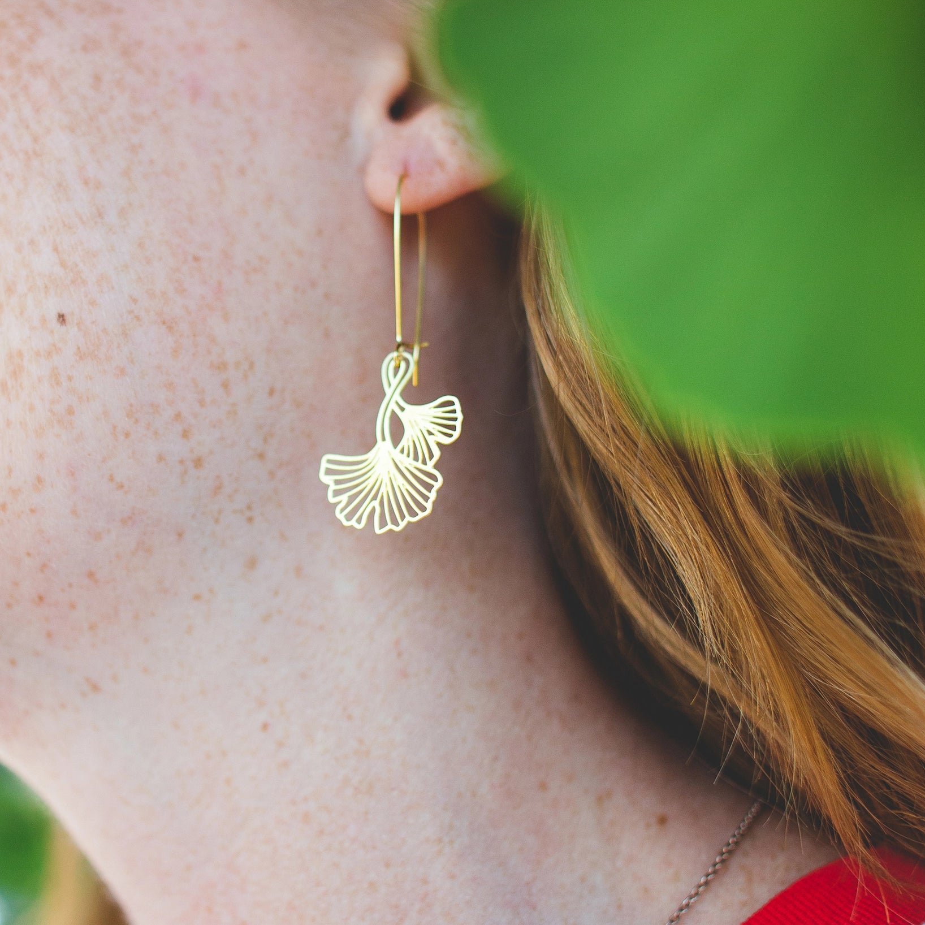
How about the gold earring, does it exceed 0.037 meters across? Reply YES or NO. NO
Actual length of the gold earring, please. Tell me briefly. Around 0.057 meters long.
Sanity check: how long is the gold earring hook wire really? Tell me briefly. Roughly 0.034 meters.
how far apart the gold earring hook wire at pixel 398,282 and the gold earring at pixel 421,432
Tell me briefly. 0.026 meters
